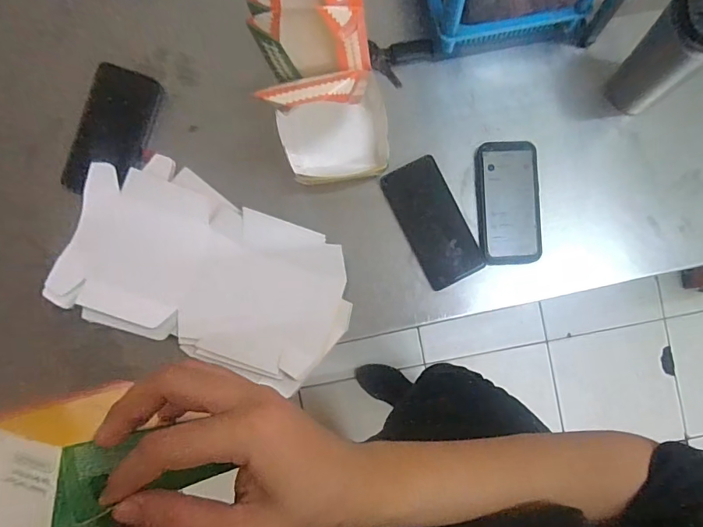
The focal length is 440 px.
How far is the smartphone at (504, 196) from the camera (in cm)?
59.8
